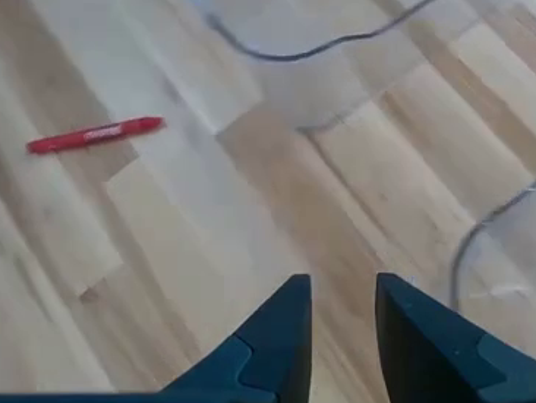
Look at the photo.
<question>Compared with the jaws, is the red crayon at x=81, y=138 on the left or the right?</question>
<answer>Left, I think.</answer>
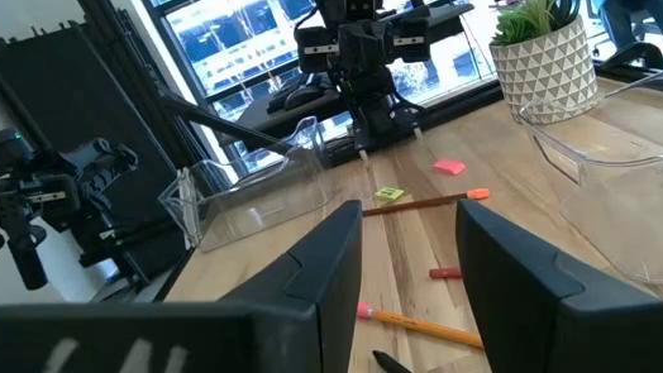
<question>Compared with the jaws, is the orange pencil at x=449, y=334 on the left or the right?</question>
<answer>Right, I think.</answer>
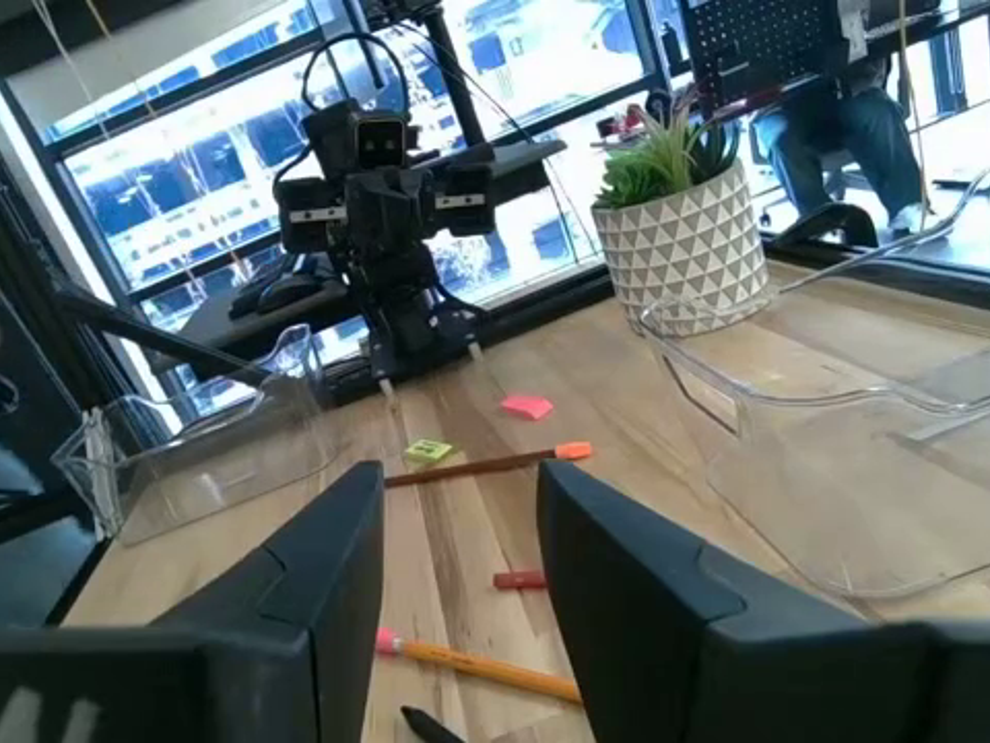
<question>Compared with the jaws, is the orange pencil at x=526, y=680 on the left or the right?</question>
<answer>Right, I think.</answer>
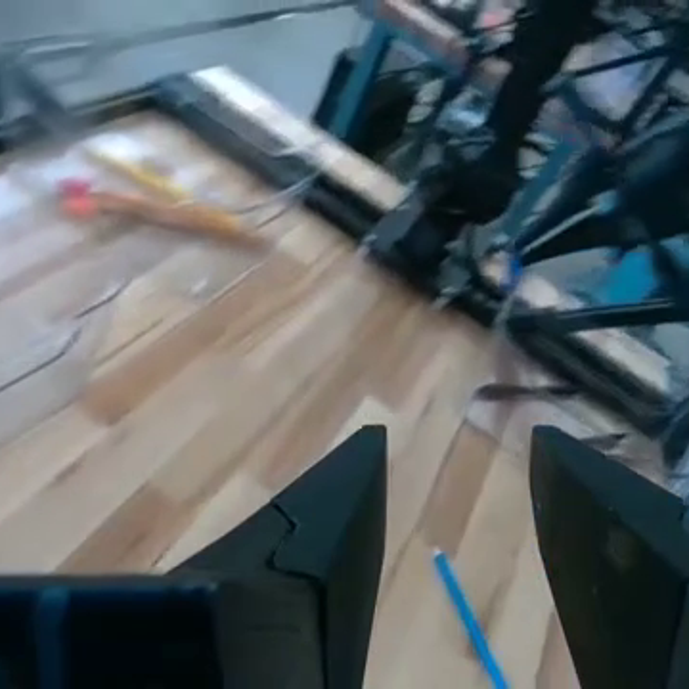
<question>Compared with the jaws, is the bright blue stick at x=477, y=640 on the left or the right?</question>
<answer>Right, I think.</answer>
